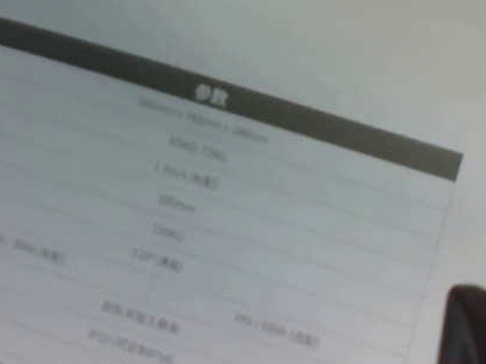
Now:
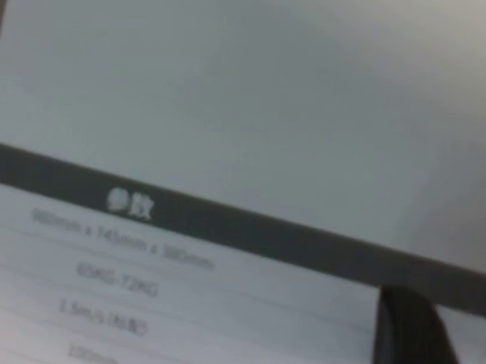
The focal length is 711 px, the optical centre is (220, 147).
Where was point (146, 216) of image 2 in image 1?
[222, 104]
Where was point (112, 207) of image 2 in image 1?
[198, 98]
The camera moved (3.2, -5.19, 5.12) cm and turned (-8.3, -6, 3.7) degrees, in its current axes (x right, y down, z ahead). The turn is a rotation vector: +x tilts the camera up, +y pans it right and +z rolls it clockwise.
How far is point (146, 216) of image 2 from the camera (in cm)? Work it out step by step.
In image 1: (222, 104)
Lens distortion: small
Without the rotation = (222, 104) rotated by (8.3, 6, -3.7) degrees = (291, -4)
Shift in y = -4 - 216 = -220 px
Pixels from centre = -4 - 147 = -151 px
Depth = (focal length * move down - pixels from centre * move ahead) / shift = (711 * (-5.19) - (-151) * 5.12) / (-220) = (-3690.09 - (-773.12)) / (-220) = -2916.97 / (-220) = 13.3 cm
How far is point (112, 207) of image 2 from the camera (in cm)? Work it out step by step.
In image 1: (198, 98)
Lens distortion: small
Without the rotation = (198, 98) rotated by (8.3, 6, -3.7) degrees = (266, -8)
Shift in y = -8 - 207 = -215 px
Pixels from centre = -8 - 147 = -155 px
Depth = (focal length * move down - pixels from centre * move ahead) / shift = (711 * (-5.19) - (-155) * 5.12) / (-215) = (-3690.09 - (-793.6)) / (-215) = -2896.49 / (-215) = 13.5 cm
